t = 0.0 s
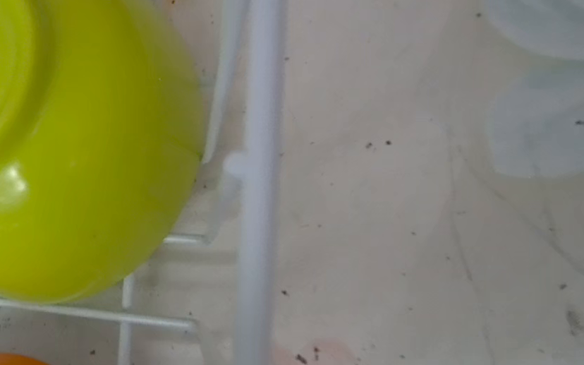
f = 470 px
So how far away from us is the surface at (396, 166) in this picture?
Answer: 7.2 in
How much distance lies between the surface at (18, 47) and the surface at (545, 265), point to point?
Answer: 6.4 in
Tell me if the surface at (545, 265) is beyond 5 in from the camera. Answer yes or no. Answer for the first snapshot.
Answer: yes
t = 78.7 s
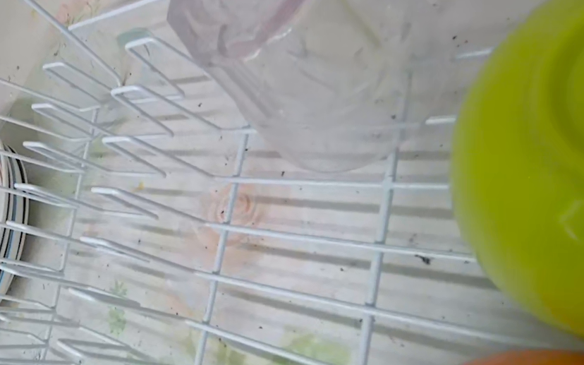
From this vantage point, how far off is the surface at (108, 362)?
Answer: 12.0 in
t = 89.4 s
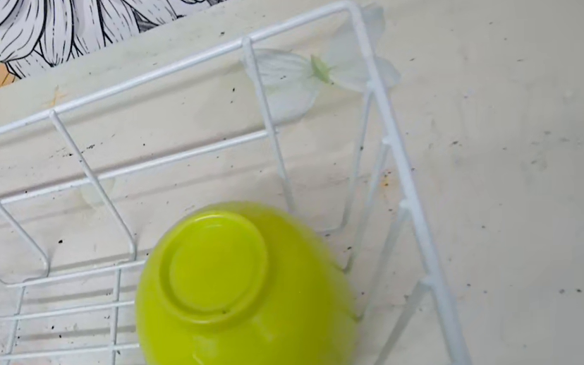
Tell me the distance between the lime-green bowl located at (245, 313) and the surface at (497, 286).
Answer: 5.4 in
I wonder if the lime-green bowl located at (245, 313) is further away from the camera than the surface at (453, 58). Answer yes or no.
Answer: no
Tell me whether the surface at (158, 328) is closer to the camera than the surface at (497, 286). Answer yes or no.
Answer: yes
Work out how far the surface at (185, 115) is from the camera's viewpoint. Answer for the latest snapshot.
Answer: 15.1 in
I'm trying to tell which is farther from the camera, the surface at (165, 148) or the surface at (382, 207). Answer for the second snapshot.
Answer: the surface at (165, 148)
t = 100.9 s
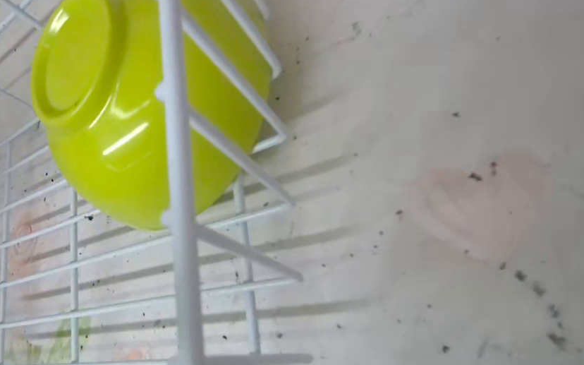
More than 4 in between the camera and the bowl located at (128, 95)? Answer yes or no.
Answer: yes
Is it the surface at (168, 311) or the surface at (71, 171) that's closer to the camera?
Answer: the surface at (71, 171)
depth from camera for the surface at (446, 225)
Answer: 7.2 in
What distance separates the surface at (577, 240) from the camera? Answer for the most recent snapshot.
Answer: 6.6 in
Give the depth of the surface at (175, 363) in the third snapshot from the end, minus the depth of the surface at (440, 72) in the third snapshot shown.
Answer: -3.0 in
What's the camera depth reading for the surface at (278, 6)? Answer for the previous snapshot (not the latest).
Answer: 16.8 in
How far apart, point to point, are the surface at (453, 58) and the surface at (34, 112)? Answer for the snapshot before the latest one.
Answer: 14.0 in
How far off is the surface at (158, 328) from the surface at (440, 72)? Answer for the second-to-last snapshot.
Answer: 9.5 in
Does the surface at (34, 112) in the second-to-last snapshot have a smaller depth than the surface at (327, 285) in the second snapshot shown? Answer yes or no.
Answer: no
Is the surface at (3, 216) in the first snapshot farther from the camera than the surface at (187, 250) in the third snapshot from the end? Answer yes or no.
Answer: no
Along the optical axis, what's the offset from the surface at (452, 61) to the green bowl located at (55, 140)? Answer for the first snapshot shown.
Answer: -3.6 in
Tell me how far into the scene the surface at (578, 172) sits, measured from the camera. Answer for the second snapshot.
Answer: 5.6 in
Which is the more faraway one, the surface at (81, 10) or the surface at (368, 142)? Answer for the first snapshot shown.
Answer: the surface at (368, 142)
